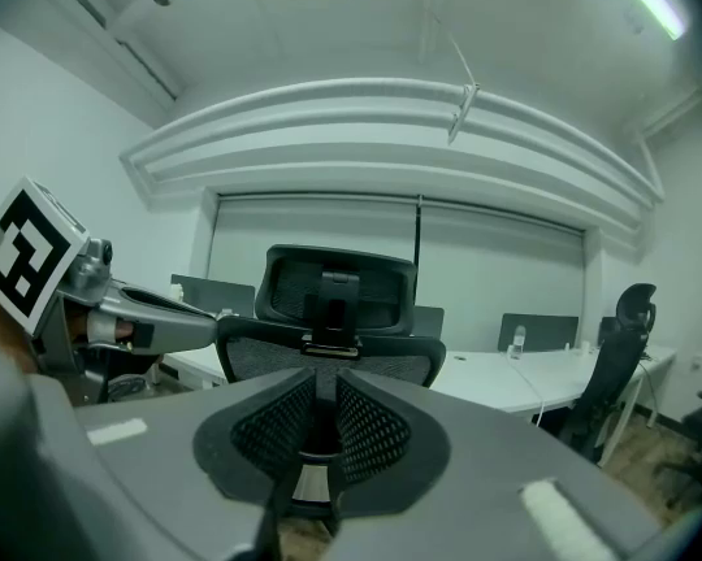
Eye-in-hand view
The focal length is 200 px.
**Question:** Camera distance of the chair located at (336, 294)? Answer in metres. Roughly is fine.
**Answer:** The camera is 0.29 m from the chair located at (336, 294).

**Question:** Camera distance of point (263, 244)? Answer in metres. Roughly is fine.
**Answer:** The camera is 1.43 m from point (263, 244).

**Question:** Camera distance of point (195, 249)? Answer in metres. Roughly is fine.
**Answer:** The camera is 1.33 m from point (195, 249).

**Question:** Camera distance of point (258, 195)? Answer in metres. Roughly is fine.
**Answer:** The camera is 1.44 m from point (258, 195).

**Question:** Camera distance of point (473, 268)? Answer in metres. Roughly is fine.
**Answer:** The camera is 1.30 m from point (473, 268).

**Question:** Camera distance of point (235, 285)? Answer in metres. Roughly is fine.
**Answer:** The camera is 1.12 m from point (235, 285).

